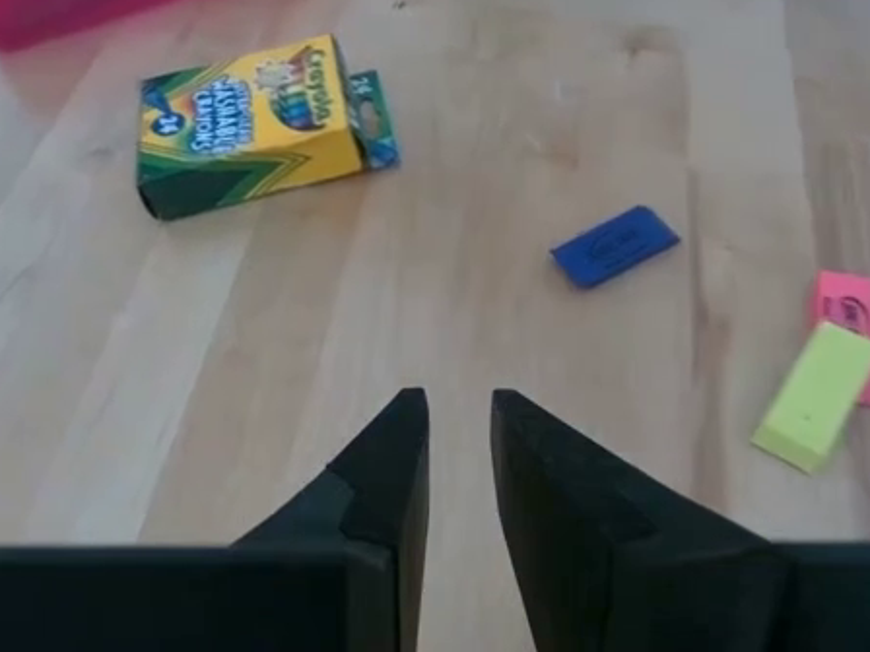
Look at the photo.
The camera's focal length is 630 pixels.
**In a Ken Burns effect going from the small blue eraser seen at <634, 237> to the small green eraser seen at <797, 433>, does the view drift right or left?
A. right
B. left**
A

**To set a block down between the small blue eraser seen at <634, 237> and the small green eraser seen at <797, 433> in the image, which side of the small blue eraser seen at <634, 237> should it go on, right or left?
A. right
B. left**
A

